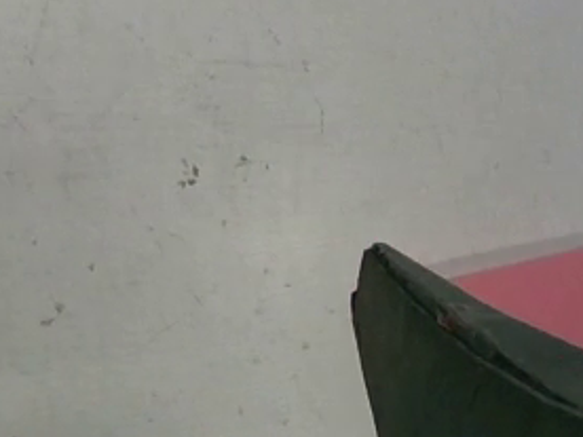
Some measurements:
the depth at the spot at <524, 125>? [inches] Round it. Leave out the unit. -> 17
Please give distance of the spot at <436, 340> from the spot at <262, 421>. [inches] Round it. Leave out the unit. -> 9
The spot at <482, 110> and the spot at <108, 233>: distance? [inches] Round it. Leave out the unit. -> 8
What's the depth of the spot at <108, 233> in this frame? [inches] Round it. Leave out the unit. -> 12
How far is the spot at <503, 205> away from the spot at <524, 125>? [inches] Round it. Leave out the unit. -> 2
